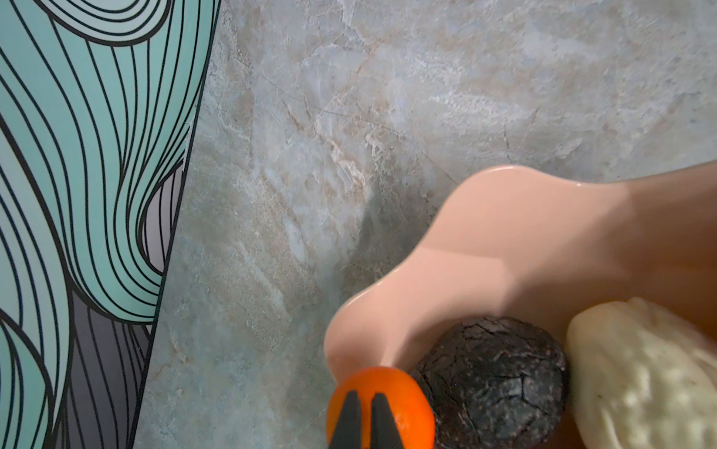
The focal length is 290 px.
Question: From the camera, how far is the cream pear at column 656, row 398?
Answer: I'd estimate 9.8 cm.

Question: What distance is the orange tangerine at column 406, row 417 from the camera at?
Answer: About 9.3 cm from the camera.

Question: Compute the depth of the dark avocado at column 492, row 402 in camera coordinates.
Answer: 12.3 cm.

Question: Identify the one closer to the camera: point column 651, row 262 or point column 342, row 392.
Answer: Going with point column 342, row 392.

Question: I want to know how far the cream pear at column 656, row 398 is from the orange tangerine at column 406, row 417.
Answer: Close to 8.8 cm.

